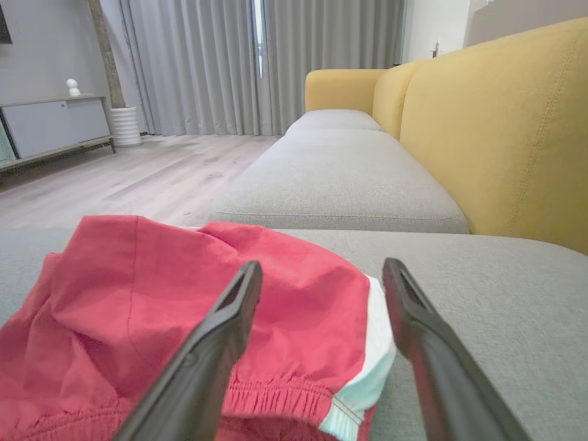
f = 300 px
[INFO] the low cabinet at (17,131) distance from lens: 2.00 m.
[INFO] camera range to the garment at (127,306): 0.19 m.
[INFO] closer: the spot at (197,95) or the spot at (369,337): The spot at (369,337).
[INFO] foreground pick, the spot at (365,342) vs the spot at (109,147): The spot at (365,342).
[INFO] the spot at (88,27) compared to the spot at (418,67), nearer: The spot at (418,67).
